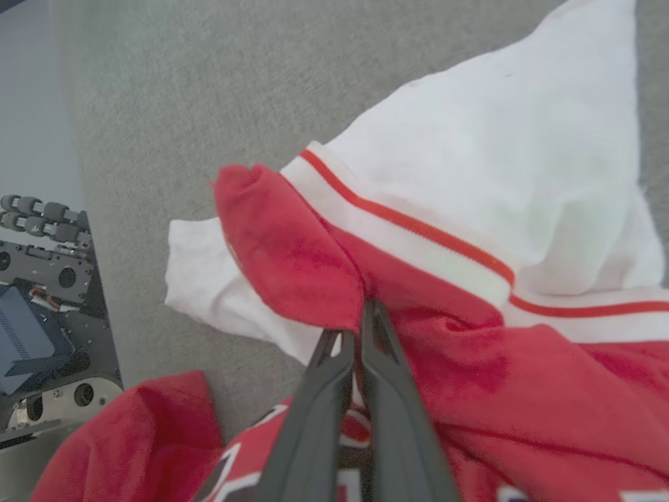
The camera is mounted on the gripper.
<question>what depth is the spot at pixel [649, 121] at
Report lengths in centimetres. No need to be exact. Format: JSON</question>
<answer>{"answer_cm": 13}</answer>
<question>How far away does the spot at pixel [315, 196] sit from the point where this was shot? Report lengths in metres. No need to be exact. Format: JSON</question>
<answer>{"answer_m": 0.10}</answer>
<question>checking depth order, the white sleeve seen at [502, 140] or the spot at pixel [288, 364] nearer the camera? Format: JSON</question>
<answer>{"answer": "white sleeve seen at [502, 140]"}</answer>
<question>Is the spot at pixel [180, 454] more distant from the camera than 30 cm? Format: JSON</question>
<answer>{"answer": false}</answer>
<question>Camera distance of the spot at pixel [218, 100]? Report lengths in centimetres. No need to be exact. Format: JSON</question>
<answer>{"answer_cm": 18}</answer>
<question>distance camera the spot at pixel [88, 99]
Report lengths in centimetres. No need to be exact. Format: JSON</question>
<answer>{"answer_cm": 21}</answer>
